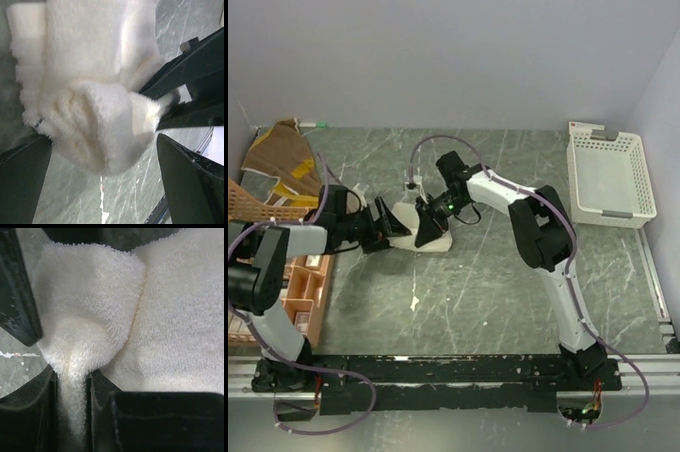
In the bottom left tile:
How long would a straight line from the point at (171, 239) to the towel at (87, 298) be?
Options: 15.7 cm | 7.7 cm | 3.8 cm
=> 7.7 cm
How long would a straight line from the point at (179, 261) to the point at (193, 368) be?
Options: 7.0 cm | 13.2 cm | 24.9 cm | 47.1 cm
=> 7.0 cm
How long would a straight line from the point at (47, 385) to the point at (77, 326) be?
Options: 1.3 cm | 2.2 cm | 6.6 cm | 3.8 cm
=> 3.8 cm
